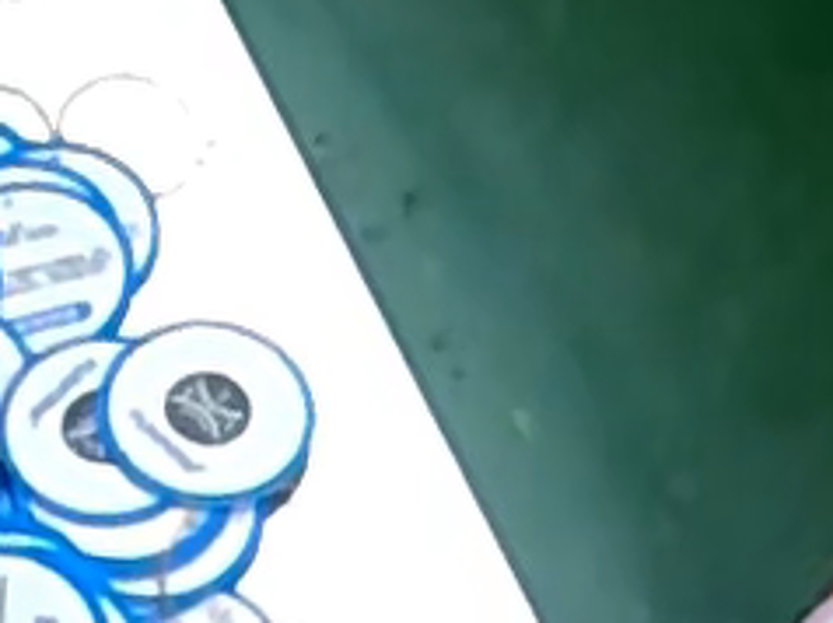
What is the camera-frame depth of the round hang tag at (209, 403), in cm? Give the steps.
Opposite edges: (103, 413), (313, 413)
True size parallel to the image plane ≈ 4.8 cm
Size in pixels = 313 - 103 = 210 px
Focal length ≈ 2070 px
Depth = focal length × true size / size in pixels = 2070 × 4.8 / 210 = 47.3 cm
